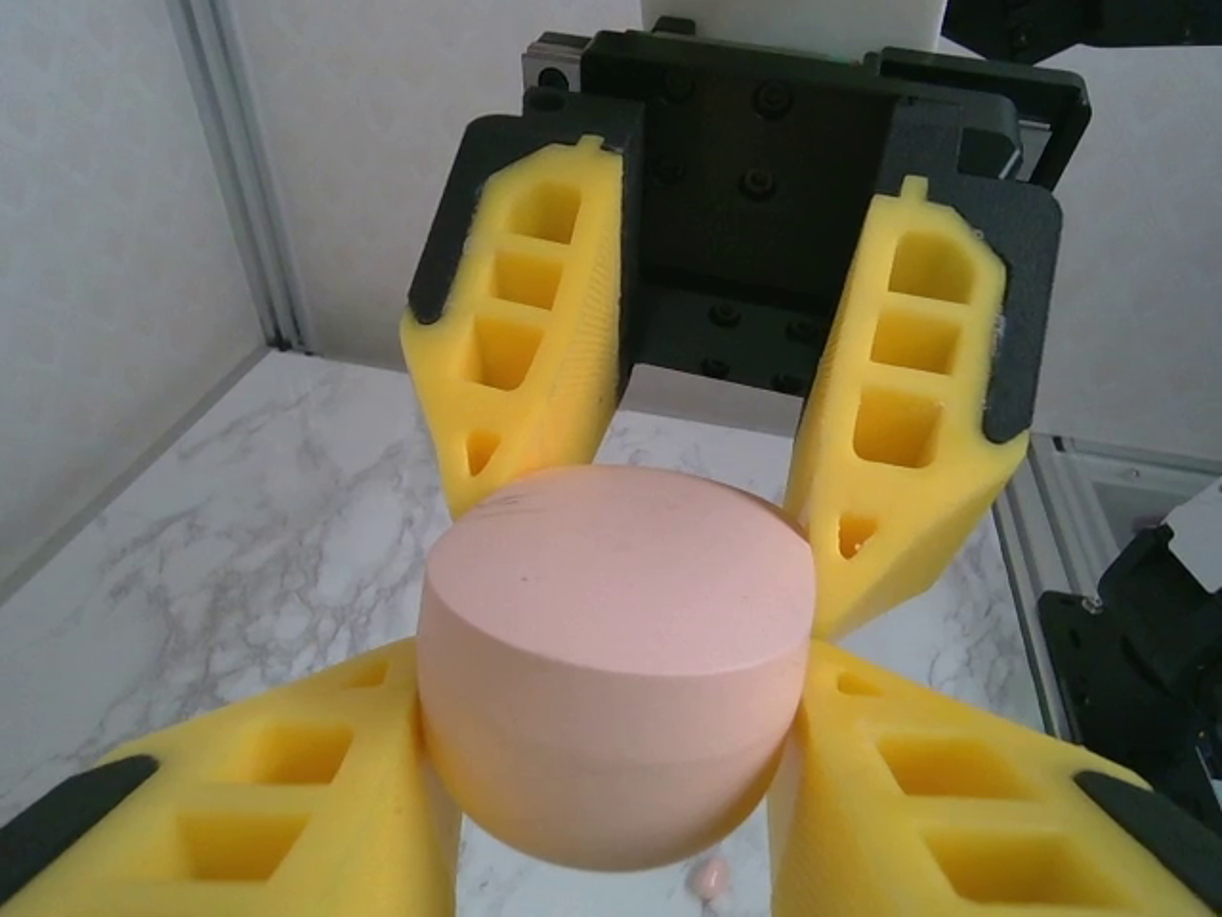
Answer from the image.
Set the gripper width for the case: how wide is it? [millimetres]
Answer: 36 millimeters
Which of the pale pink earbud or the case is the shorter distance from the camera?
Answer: The case
